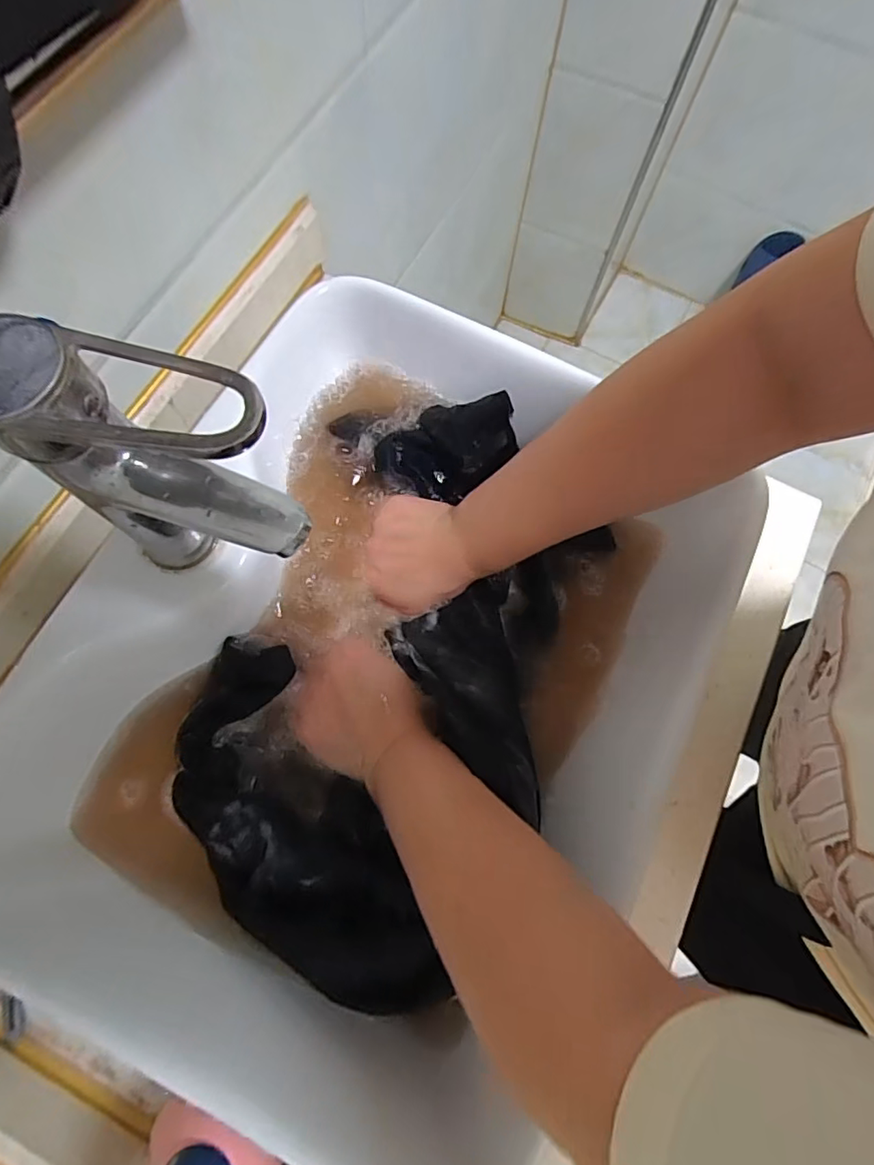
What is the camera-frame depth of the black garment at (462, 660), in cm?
37.2
